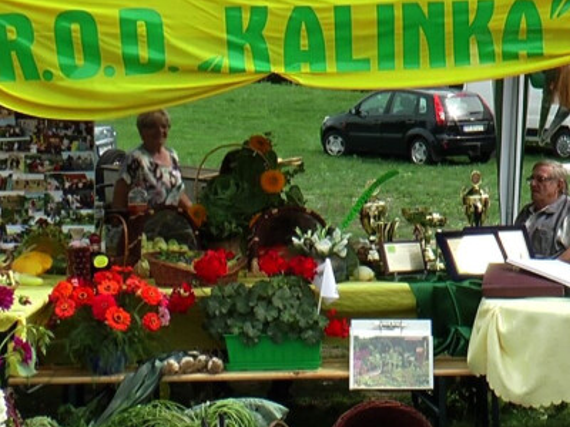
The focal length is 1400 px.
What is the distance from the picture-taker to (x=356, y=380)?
19.2ft

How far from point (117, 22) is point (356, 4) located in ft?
3.26

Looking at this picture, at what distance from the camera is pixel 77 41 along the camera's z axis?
5.94 metres

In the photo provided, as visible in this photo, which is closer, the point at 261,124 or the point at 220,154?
the point at 220,154

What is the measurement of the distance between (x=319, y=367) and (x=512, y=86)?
112 inches

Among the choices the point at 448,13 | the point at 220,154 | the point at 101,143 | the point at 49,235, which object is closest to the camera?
the point at 448,13

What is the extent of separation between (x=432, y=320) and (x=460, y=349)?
8.9 inches

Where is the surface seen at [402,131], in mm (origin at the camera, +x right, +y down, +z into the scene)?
(1802, -1262, 21451)

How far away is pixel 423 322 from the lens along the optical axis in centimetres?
590

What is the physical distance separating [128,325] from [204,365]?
0.36 meters

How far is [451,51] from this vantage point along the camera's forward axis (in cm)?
589

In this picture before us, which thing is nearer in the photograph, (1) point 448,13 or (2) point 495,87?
(1) point 448,13

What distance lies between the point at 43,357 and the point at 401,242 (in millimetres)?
1708

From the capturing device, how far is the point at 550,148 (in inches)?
897

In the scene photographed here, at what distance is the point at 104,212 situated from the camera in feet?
24.1

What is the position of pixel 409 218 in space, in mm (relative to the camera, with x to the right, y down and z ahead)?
(618, 24, 6931)

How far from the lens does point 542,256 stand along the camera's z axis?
21.7 ft

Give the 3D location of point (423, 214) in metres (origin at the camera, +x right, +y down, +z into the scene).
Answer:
(0.68, 0.00, 6.86)

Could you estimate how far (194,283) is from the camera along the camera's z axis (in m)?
6.35

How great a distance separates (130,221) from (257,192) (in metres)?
0.65

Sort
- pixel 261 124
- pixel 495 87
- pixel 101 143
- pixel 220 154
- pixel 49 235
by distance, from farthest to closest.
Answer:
pixel 261 124 > pixel 220 154 > pixel 101 143 > pixel 495 87 > pixel 49 235

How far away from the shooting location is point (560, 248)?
258 inches

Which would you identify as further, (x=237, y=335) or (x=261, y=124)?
(x=261, y=124)
